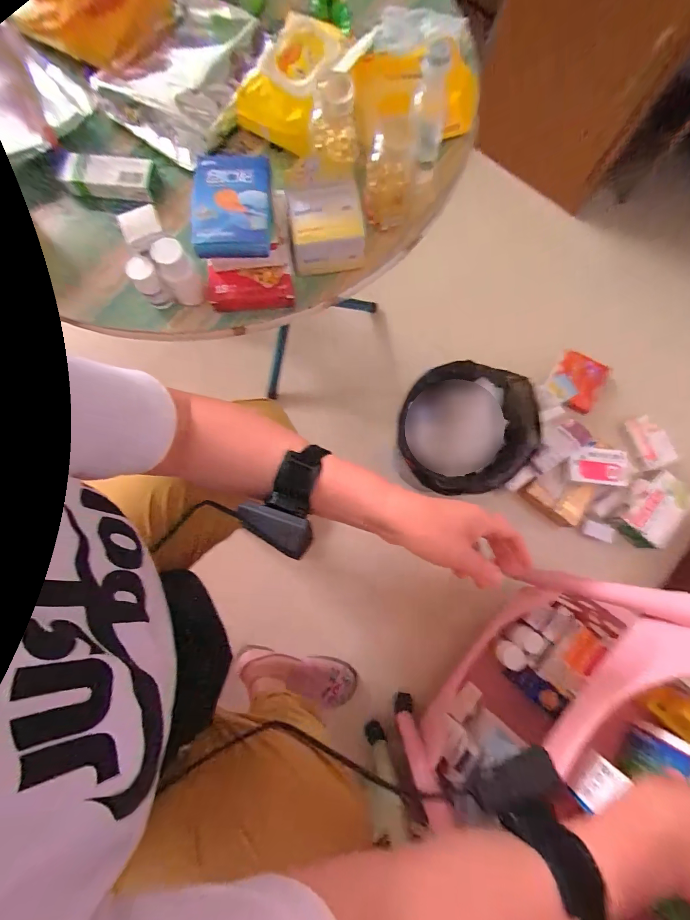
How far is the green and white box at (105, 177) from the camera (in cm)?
40.2
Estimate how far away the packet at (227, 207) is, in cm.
34.6
